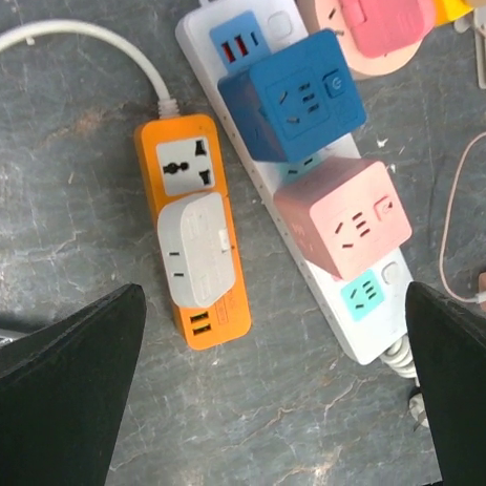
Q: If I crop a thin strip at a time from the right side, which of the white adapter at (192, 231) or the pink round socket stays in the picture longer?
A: The white adapter
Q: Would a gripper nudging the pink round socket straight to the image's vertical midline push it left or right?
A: Left
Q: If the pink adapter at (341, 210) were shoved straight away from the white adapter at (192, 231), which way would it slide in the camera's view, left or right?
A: Right
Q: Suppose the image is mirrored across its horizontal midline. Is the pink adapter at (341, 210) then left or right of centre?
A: Right
